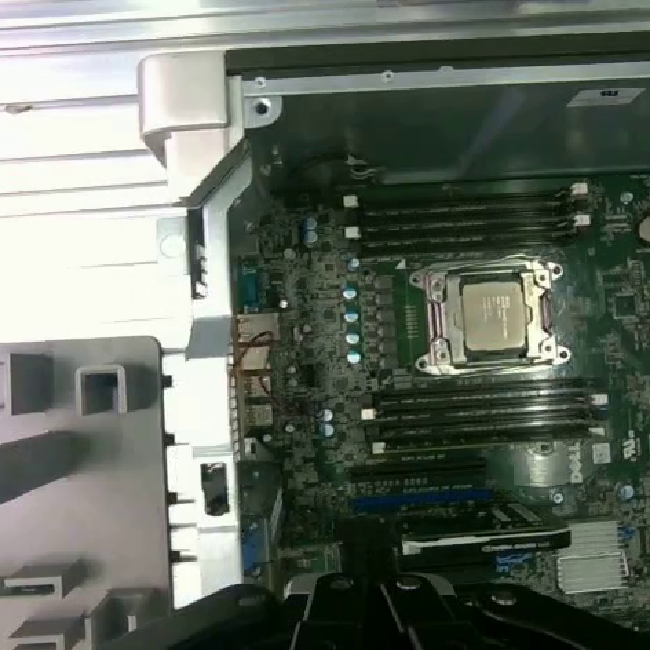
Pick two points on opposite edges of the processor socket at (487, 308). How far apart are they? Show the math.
Physical size ≈ 7.0 cm
Edge pixels: (484, 263), (493, 370)
Size in pixels = sqrt((493 - 484)^2 + (370 - 263)^2) = 107 px
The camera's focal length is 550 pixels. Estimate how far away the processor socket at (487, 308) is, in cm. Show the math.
Depth = focal length * physical size / size in pixels = 550 * 7.0 / 107 = 36.0 cm
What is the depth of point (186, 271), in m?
0.22
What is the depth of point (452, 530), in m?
0.29
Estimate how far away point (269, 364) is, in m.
0.34
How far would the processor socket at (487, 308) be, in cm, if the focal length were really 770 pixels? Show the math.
Depth = focal length * physical size / size in pixels = 770 * 7.0 / 107 = 50.4 cm
